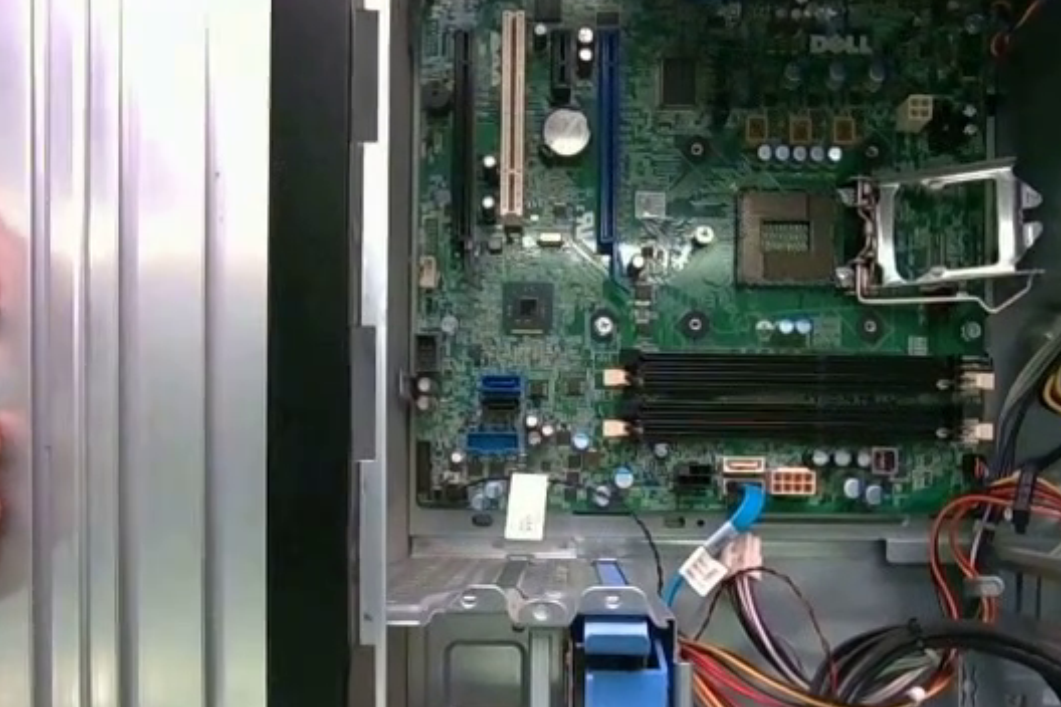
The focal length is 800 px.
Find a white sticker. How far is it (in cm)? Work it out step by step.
Pixel: (527, 493)
Endpoints: (523, 538), (529, 474)
Apparent size = sqrt((529 - 523)**2 + (538 - 474)**2) = 64 px
True size ~ 2.4 cm
Distance = focal length * true size / apparent size = 800 * 2.4 / 64 = 30.0 cm
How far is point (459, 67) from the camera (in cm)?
33.4
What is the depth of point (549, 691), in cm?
20.5
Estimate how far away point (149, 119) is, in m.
0.358
